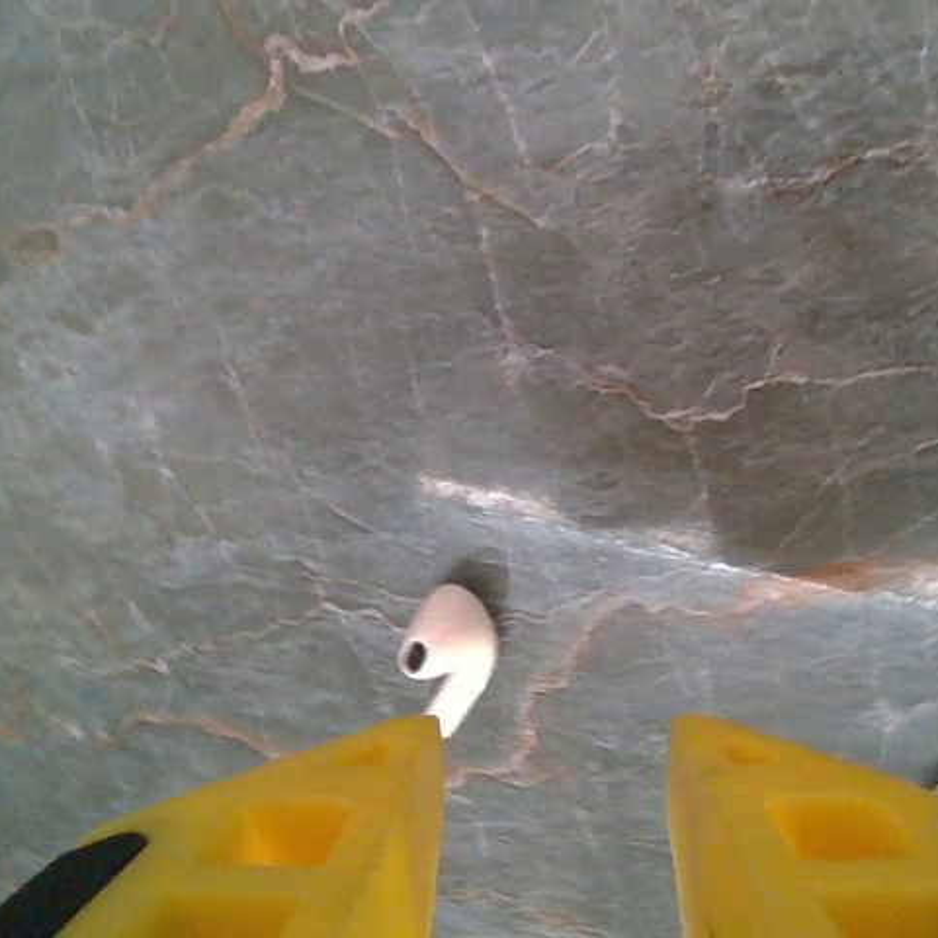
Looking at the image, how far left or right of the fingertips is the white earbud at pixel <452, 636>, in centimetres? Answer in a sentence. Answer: Centering the tool tip on the white earbud at pixel <452, 636> calls for a sideways translation of 1.6 cm left.
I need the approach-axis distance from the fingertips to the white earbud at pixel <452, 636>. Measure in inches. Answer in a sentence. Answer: Depth-wise, along the approach, the white earbud at pixel <452, 636> lies in front of the fingers by 1.1 in.
